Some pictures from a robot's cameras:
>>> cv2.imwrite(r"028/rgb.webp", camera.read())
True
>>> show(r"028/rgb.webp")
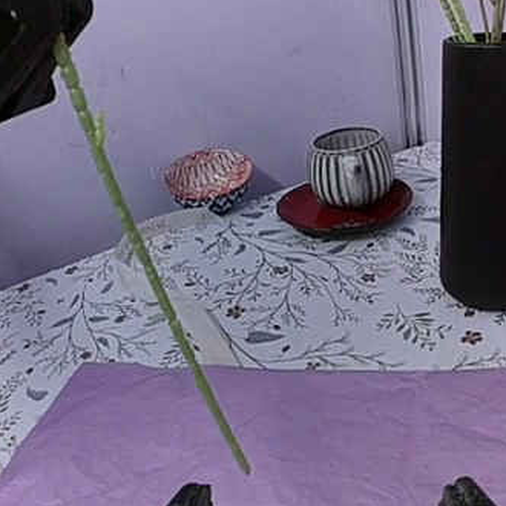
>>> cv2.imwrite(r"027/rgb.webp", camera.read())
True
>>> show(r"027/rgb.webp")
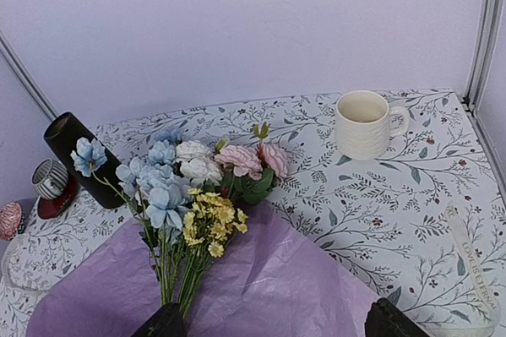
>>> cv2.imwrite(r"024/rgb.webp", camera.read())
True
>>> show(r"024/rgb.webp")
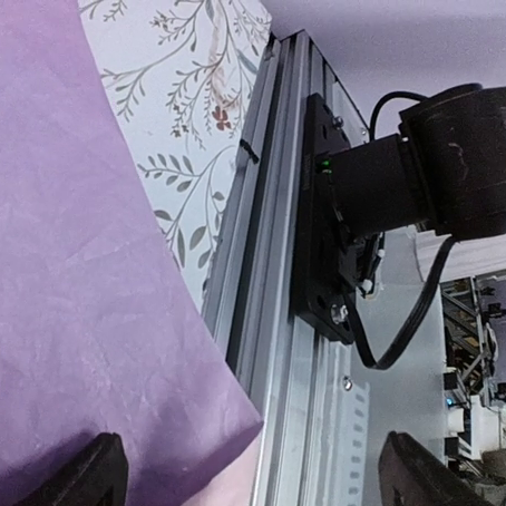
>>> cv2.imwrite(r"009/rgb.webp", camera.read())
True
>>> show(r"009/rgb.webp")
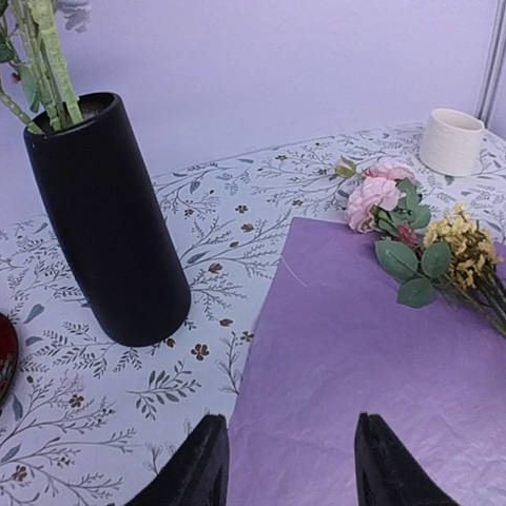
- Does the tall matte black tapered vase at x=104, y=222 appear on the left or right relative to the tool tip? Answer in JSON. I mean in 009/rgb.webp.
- {"result": "left"}
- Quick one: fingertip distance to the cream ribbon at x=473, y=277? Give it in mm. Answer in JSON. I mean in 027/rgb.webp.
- {"result_mm": 371}
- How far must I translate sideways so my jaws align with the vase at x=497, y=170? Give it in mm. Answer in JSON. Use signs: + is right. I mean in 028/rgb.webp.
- {"right_mm": 127}
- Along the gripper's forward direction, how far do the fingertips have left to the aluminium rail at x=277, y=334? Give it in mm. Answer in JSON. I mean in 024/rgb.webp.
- {"result_mm": 87}
